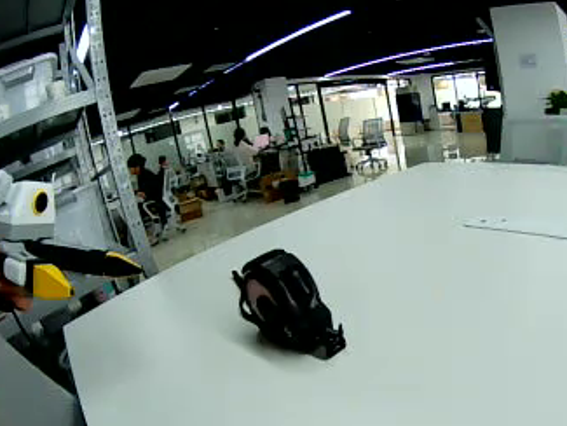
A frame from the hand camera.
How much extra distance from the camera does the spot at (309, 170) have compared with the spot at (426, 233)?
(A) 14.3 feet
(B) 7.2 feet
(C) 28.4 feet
A
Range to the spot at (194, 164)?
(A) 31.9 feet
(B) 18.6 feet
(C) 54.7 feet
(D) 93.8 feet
B
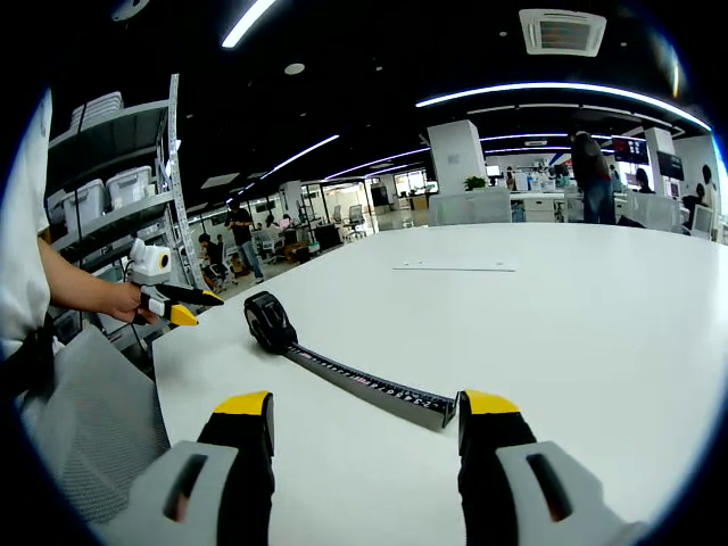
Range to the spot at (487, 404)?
0.4 feet
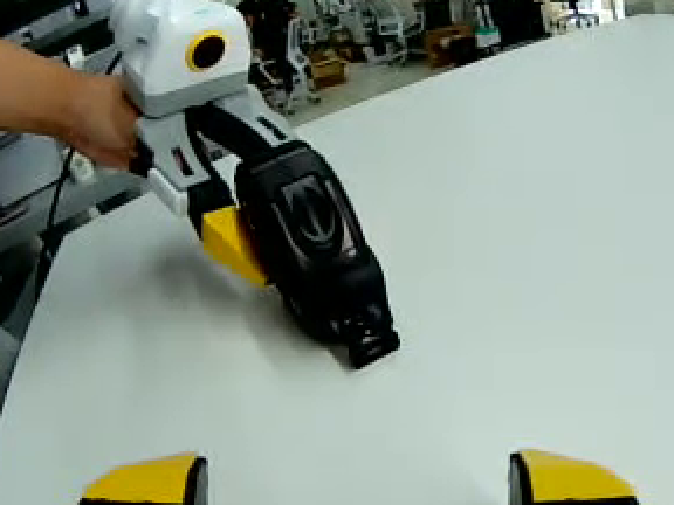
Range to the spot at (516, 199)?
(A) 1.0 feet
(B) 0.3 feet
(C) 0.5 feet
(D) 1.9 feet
A
